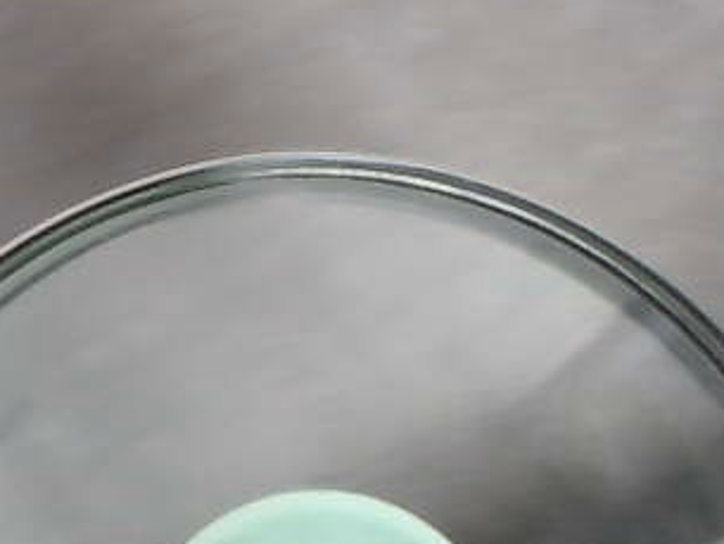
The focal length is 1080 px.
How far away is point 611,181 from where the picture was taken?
389 millimetres

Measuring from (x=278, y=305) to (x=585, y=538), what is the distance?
0.129m

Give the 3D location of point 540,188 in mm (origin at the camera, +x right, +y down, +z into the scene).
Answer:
(63, -29, 389)

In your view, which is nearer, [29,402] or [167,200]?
[167,200]

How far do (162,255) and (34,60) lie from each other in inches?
3.63

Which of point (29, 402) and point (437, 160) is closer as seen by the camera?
point (29, 402)

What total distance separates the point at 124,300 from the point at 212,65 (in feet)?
0.313

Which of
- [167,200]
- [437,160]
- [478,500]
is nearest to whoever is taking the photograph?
[167,200]

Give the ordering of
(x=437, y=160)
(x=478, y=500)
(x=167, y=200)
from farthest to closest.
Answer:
1. (x=437, y=160)
2. (x=478, y=500)
3. (x=167, y=200)

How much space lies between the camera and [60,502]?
1.139 feet

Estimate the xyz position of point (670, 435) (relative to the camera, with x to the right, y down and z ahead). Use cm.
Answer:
(10.2, 5.4, 35.7)

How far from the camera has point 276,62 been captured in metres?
0.407

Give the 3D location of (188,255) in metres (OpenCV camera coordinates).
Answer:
(-0.061, -0.006, 0.380)

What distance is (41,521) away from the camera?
1.131 ft

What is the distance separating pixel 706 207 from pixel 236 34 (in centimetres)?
18.0

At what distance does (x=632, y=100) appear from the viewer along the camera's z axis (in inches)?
15.78

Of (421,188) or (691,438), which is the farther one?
(691,438)

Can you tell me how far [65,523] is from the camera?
34.4cm

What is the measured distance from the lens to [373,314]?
37.2 centimetres

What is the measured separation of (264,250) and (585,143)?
120 millimetres

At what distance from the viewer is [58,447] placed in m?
0.354

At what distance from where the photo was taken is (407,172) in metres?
0.165

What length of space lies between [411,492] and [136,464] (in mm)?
92
